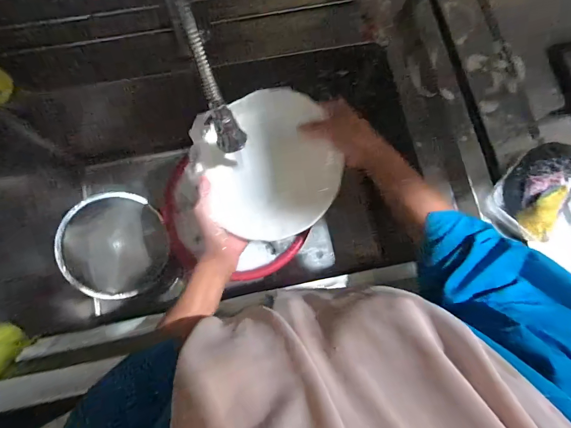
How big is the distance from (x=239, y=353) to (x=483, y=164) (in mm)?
485

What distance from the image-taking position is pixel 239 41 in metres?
0.576

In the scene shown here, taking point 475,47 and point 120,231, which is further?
point 120,231

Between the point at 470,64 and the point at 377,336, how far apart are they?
0.538 m

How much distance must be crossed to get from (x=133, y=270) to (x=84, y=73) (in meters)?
0.433

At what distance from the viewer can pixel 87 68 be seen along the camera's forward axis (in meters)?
0.642

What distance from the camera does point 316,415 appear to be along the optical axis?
0.665 feet

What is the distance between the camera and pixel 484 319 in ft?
1.016

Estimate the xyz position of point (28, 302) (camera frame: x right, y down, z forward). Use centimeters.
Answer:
(-46.4, 15.9, 59.4)

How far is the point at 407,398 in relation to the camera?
8.24 inches

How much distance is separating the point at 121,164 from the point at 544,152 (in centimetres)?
81.3

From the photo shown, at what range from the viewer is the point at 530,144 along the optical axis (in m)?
0.514

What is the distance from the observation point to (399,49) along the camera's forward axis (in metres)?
0.584

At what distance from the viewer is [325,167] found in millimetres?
445

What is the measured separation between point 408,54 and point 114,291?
29.85 inches

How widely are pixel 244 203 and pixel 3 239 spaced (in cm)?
42.8

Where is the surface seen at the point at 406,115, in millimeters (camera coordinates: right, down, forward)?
(211, -170, 571)

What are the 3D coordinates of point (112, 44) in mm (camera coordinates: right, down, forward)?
(-339, -332, 645)

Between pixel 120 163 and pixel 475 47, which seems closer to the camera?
pixel 475 47

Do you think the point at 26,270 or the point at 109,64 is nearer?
the point at 26,270

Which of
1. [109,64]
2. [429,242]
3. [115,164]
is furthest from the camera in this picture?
[115,164]

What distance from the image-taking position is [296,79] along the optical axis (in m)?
0.623

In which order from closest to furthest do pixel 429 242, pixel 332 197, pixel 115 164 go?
pixel 429 242, pixel 332 197, pixel 115 164
